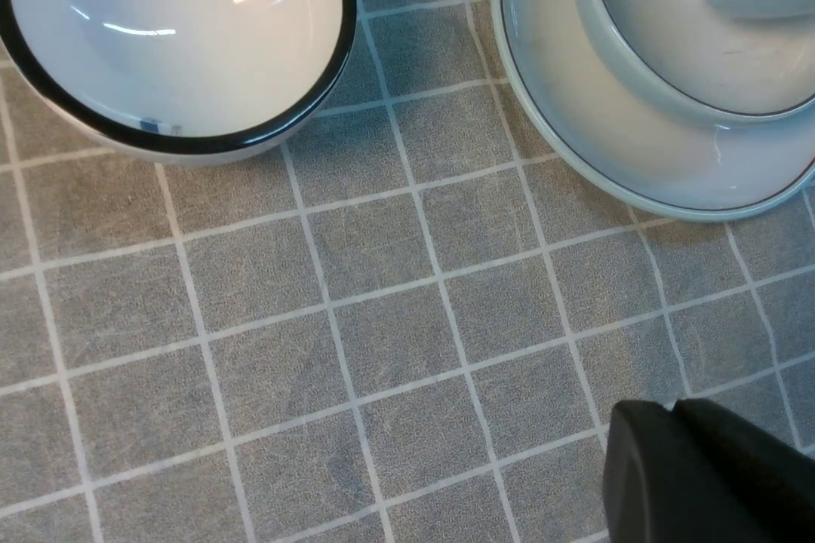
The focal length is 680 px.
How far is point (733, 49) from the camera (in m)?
0.29
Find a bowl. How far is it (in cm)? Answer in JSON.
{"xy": [192, 80], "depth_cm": 24.3}
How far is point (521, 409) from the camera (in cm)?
27.8
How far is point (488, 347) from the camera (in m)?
0.28
